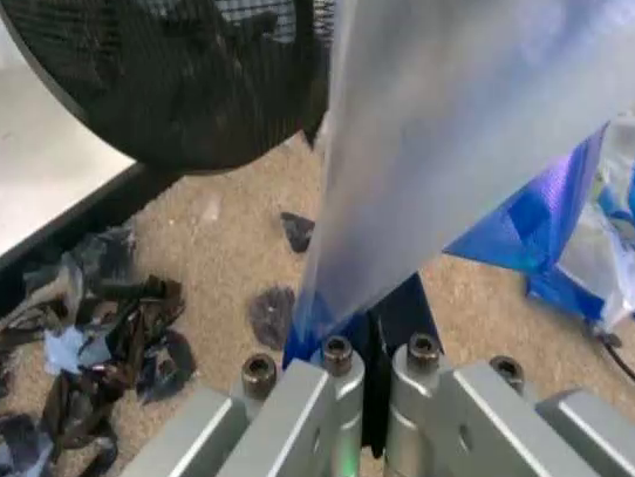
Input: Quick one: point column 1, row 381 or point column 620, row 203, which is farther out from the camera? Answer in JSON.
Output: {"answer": "point column 620, row 203"}
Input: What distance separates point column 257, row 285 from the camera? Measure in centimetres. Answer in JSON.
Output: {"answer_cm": 43.4}
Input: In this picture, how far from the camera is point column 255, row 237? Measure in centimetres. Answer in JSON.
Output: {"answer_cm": 46.8}
